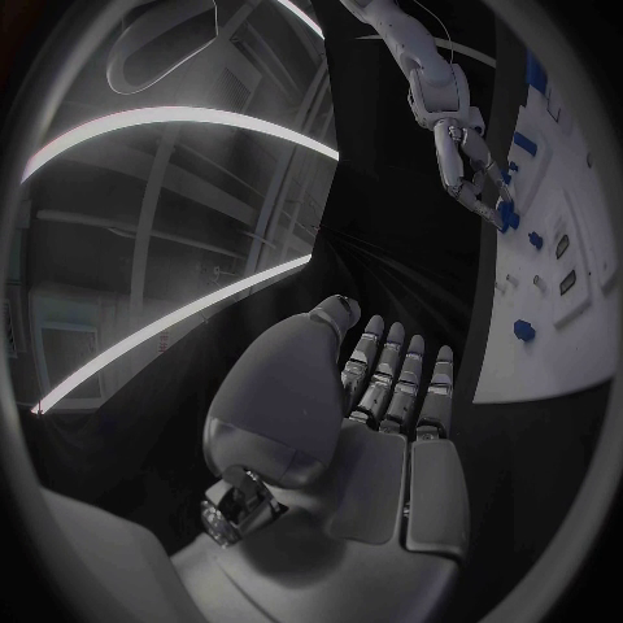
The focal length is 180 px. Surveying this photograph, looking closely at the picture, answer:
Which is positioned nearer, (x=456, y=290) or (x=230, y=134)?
(x=456, y=290)

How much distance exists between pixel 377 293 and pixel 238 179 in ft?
6.919

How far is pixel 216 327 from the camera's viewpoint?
82.5 centimetres

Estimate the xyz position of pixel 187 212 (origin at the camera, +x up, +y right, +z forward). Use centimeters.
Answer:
(92.1, -145.1, 160.3)

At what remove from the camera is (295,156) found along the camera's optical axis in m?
2.354

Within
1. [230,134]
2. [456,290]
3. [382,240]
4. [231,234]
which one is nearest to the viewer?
[456,290]

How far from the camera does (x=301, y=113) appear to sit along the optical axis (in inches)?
75.91

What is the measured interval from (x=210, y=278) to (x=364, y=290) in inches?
83.23

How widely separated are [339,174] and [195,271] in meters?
1.999

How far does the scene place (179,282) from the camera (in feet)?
6.349

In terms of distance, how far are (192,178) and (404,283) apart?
215.0 centimetres

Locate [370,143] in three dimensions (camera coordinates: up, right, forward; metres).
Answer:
(1.066, 0.437, 1.117)

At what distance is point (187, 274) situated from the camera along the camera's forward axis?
1.977 meters

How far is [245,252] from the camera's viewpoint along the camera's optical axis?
8.195 feet

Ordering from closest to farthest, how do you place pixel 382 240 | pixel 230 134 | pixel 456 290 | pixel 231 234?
pixel 456 290
pixel 382 240
pixel 230 134
pixel 231 234

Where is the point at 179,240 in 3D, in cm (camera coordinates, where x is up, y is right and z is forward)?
(67.1, -156.5, 165.2)

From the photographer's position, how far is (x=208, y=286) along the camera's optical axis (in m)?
2.234

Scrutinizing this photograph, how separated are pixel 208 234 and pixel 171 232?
0.484 metres

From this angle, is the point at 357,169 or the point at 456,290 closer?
the point at 456,290

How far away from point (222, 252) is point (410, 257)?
227.0 centimetres

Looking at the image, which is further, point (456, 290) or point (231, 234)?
point (231, 234)

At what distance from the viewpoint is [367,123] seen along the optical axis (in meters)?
1.018

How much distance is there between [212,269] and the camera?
2.197m
